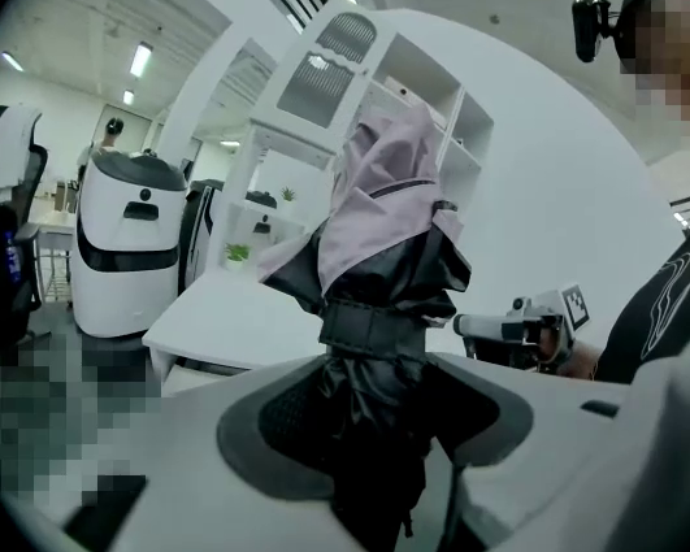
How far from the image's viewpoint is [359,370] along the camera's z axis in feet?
0.294

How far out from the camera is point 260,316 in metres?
0.498

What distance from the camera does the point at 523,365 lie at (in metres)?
0.181

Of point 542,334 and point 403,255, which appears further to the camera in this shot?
point 542,334

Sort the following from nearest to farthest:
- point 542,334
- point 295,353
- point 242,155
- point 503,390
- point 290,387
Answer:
point 503,390, point 290,387, point 542,334, point 295,353, point 242,155

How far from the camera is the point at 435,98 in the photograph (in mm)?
689

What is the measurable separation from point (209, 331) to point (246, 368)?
4.50 inches

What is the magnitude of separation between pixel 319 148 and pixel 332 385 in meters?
0.663

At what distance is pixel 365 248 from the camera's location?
94 millimetres

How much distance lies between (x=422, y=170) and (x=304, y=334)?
47.6 cm

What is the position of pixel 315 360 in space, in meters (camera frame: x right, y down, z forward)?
(-0.016, 0.044, 0.100)

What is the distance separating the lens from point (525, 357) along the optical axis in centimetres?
17.9

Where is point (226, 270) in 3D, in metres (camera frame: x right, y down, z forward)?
(-0.415, -0.014, 0.648)

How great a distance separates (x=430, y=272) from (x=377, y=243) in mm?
30

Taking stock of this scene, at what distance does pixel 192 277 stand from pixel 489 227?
1889 mm

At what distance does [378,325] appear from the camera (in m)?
0.095

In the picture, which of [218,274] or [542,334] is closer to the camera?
[542,334]

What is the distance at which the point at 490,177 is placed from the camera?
78.3 centimetres

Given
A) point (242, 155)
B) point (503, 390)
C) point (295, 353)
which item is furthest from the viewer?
point (242, 155)

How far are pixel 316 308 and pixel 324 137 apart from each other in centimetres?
62.7

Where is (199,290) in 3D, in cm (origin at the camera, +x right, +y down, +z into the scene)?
(-40.3, 4.4, 49.0)

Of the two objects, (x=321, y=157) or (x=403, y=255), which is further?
(x=321, y=157)

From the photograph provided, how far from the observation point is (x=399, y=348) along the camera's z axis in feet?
0.307
